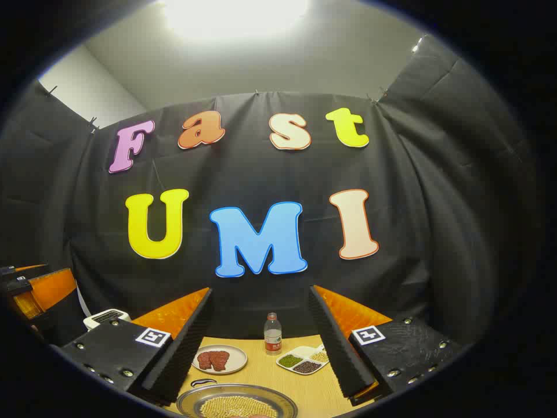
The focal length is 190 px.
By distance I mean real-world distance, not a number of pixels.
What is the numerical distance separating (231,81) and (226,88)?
105 millimetres

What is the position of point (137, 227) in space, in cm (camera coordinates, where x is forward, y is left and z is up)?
(59.9, 57.2, -8.5)

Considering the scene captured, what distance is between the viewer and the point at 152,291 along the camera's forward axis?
572mm

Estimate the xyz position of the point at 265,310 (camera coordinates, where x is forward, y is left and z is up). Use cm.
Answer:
(62.5, 4.0, -44.8)

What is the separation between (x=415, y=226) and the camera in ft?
2.063

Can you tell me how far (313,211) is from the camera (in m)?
0.703

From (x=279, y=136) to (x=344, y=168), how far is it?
315mm

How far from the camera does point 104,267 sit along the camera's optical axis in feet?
1.734

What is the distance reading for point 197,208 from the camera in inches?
26.42

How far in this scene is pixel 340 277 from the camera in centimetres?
64.8

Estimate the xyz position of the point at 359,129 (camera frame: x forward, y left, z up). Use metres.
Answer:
(0.787, -0.410, 0.441)

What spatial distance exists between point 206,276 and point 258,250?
9.07 inches

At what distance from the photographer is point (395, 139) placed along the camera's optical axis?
729 mm

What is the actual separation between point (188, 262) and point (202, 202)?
0.888ft

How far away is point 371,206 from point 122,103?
231.8cm

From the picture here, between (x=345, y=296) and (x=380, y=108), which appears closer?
(x=345, y=296)

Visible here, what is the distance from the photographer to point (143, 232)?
60.2 centimetres

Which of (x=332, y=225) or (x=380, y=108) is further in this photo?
(x=380, y=108)

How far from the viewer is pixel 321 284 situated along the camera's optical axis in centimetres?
64.6

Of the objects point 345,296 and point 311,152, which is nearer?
point 345,296

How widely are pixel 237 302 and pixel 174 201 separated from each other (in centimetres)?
51.6
